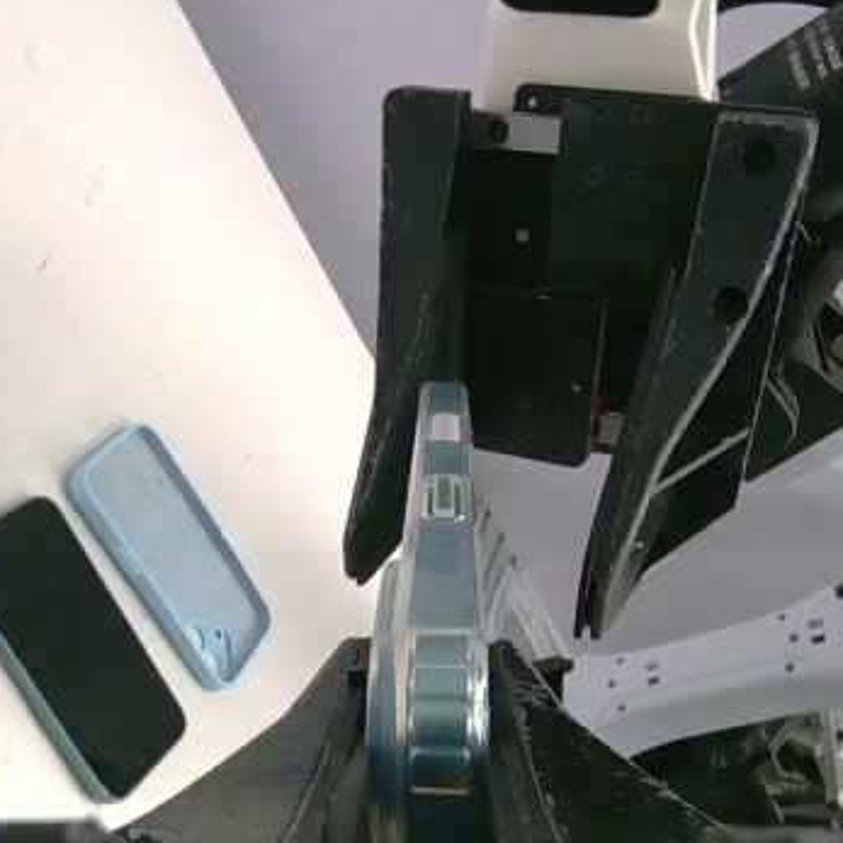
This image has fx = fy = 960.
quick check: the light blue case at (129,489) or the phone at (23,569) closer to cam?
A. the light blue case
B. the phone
B
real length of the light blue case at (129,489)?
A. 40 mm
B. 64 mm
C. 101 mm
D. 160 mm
D
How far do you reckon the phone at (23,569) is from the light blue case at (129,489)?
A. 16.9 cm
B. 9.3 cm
B
